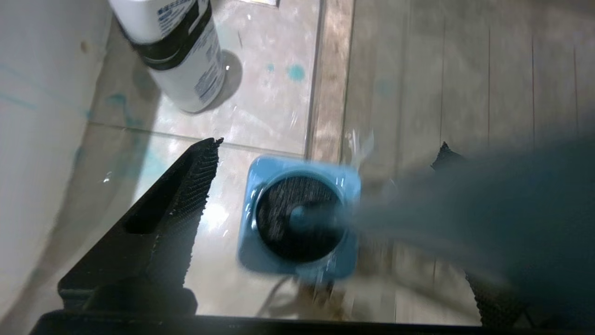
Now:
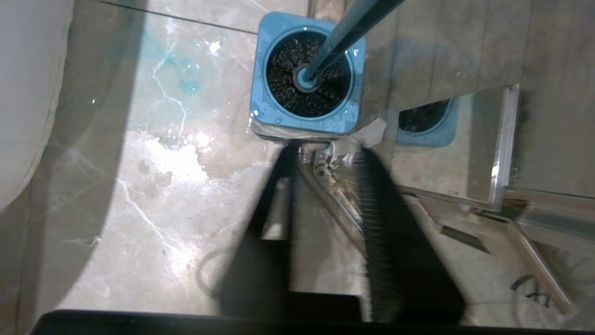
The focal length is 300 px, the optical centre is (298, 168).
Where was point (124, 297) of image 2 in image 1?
out of view
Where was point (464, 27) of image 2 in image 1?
[465, 133]
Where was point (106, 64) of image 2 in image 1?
[107, 184]
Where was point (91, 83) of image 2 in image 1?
[90, 203]
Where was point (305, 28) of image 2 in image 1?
[297, 170]
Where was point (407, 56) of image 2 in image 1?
[410, 164]
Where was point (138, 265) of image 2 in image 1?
out of view
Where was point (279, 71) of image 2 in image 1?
[271, 214]
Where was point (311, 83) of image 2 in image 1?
[305, 225]
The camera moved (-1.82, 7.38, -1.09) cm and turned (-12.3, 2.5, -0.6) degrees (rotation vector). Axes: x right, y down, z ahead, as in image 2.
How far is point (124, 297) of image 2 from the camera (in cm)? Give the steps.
Match in image 1: out of view, so can't triangulate
Estimated depth ≈ 42.3 cm
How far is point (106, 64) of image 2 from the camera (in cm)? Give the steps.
Match in image 1: (107, 184)
Lens distortion: small
Corrected for the turn = (107, 184) rotated by (12.3, -2.5, 0.6) degrees = (86, 116)
Disparity in y = 116 − 64 = 52 px
Pixels from centre = 116 − 168 = -52 px
Depth = (focal length × move down − pixels from centre × move ahead) ÷ disparity = (300 × 7.38 − (-52) × (-1.09)) ÷ 52 = (2214 − 56.68) ÷ 52 = 2157.32 ÷ 52 = 41.5 cm
